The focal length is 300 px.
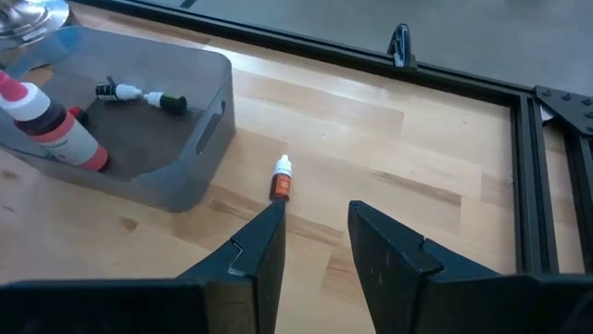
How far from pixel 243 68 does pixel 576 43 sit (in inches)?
79.38

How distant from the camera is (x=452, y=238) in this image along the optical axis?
26.9 cm

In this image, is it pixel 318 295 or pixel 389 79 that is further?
pixel 389 79

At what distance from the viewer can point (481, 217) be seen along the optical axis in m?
0.28

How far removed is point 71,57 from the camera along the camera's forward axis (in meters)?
0.32

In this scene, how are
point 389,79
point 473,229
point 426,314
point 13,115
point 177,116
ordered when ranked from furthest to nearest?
1. point 389,79
2. point 177,116
3. point 473,229
4. point 13,115
5. point 426,314

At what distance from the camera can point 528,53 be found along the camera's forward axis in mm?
1524

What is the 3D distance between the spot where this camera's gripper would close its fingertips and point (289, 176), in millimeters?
179

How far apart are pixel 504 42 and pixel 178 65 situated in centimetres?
184.0

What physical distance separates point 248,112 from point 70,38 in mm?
193

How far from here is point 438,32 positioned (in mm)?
1612

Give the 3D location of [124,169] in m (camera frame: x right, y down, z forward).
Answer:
(-0.174, 0.004, 0.306)

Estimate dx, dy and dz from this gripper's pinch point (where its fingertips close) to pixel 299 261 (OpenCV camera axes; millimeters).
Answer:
(-7, 64, 149)

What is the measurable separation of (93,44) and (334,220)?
0.31 meters

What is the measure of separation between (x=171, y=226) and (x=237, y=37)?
275mm

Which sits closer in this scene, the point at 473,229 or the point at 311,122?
the point at 473,229

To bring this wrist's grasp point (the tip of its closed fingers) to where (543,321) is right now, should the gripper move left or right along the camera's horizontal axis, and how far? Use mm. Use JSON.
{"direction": "right", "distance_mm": 20}

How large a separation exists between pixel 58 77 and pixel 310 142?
279 millimetres

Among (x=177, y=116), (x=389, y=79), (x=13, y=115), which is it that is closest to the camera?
(x=13, y=115)

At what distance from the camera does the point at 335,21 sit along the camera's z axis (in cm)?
162.1

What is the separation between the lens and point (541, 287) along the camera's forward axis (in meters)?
0.04

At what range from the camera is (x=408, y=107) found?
1.165 feet

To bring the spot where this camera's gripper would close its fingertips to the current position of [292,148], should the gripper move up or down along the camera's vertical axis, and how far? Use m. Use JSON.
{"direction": "up", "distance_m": 0.036}

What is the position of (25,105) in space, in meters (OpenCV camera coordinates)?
(-0.201, -0.044, 0.223)

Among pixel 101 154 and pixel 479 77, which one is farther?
pixel 479 77

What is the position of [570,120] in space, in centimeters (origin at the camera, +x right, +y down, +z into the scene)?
(28.8, -4.7, 31.2)

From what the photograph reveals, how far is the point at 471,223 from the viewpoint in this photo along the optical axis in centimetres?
27.7
